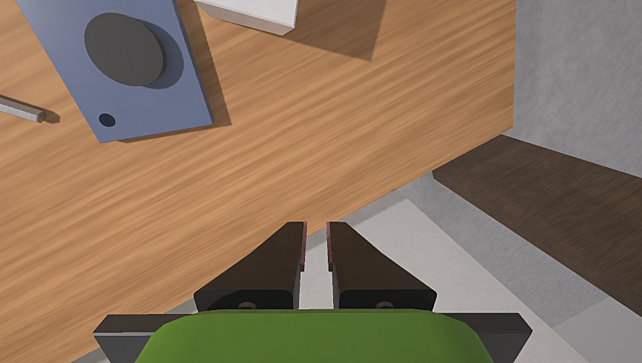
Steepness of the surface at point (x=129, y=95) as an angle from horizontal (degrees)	0
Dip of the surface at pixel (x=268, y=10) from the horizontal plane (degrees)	0
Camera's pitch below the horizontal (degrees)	59
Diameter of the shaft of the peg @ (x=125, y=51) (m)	0.03
